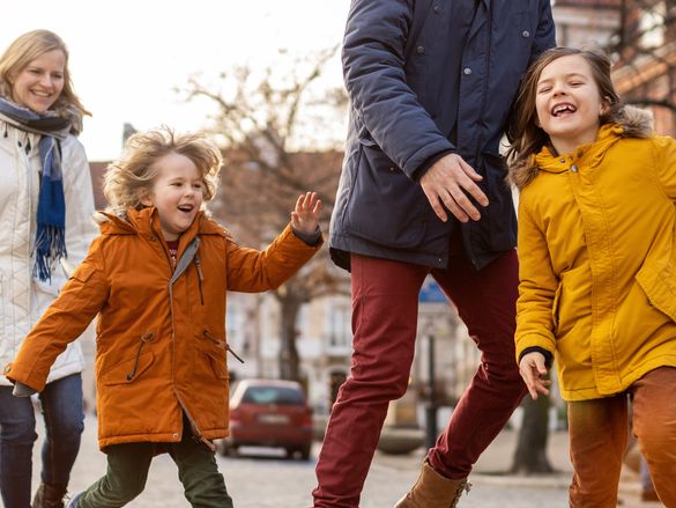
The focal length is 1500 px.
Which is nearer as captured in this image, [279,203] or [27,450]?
[27,450]

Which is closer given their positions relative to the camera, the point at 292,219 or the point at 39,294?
the point at 292,219

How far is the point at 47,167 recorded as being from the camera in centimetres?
602

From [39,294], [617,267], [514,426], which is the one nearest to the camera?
[617,267]

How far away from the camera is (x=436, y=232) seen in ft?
14.7

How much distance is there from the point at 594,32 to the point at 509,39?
57.3 feet

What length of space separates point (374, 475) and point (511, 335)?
15.0 meters

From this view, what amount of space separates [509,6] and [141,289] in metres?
1.50

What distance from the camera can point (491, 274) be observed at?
467 centimetres

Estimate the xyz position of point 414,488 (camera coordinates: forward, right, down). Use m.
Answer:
(4.75, 0.24, 0.74)

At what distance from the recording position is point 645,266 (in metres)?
4.13

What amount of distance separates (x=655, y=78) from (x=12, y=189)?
15203mm

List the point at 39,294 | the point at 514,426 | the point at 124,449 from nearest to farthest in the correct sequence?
1. the point at 124,449
2. the point at 39,294
3. the point at 514,426

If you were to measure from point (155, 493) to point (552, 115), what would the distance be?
8.73 meters

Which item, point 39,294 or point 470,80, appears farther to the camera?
point 39,294

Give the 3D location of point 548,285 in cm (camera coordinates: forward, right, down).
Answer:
(424, 59, 9)

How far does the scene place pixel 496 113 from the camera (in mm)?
4620

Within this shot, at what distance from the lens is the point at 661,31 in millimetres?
20438

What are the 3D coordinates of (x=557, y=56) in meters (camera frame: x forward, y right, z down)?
(4.41, 0.65, -0.58)

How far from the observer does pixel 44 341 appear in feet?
16.2

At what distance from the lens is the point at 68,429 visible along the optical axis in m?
5.84

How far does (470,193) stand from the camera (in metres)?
4.12

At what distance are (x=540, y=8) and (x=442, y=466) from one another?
1493 millimetres
